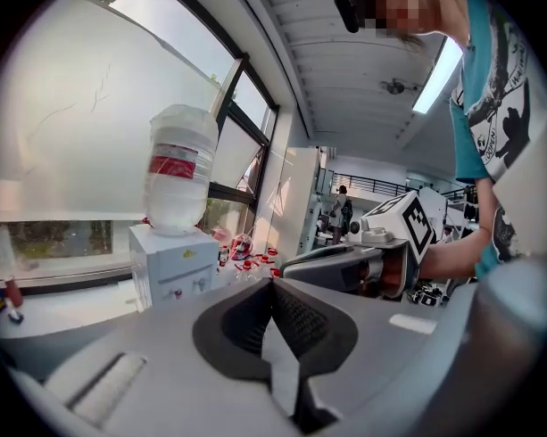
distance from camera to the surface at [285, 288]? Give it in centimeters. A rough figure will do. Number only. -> 9
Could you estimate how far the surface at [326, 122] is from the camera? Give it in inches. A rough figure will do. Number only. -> 88
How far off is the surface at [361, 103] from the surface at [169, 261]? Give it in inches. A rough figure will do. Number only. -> 110
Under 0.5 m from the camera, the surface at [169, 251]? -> yes
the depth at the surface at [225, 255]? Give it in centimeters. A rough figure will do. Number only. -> 114
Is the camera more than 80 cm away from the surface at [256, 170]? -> yes
